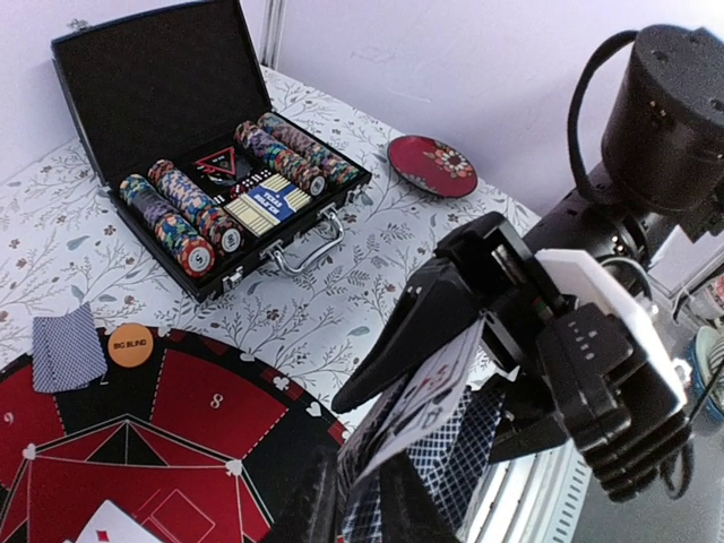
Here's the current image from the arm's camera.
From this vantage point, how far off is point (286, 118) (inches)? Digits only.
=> 24.8
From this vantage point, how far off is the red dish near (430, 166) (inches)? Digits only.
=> 24.6
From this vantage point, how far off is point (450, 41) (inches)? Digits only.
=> 23.2
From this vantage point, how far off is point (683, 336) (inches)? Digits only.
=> 21.6
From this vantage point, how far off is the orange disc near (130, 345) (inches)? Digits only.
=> 13.0
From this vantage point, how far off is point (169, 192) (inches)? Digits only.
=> 16.5
